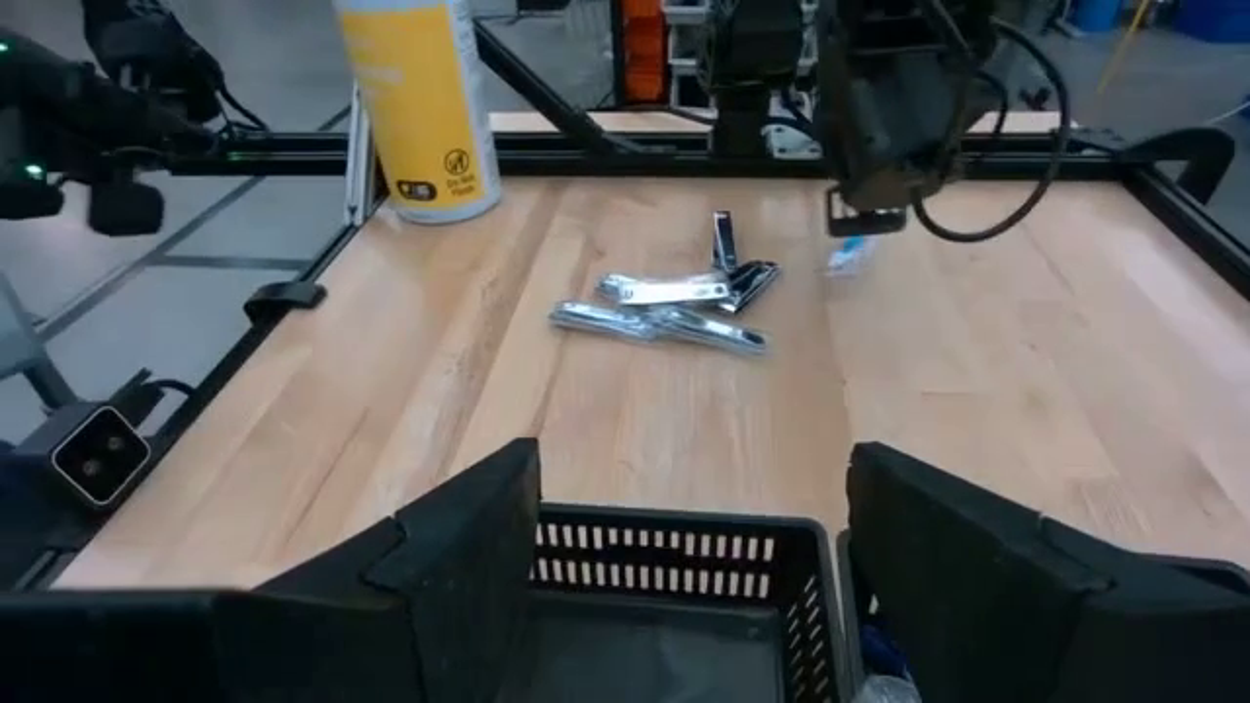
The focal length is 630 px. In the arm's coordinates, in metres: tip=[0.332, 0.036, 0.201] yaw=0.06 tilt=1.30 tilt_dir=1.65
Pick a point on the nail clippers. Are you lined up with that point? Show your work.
Nail clippers: at (665, 309)
Where the gripper would land, going straight down: below the picture
Gap right in the picture ≈ 0.003 m
Gap up in the picture ≈ 0.304 m
Picture right, in the arm's axes = (cos(yaw), sin(yaw)) = (cos(0.06), sin(0.06)) = (0.998, 0.060)
Picture up, in the arm's axes = (-sin(yaw), cos(yaw)) = (-0.060, 0.998)
Move = gap right · picture right + gap up · picture up = 0.003 · (0.998, 0.060) + 0.304 · (-0.060, 0.998) = (-0.015, 0.304) m
Goal = tip + move = (0.332, 0.036) + (-0.015, 0.304) = (0.317, 0.340) m
Length of the move = √((-0.015)² + 0.304²) = 0.304 m
Lined up (within 0.02 m)? 0.304 ≥ 0.02, so no
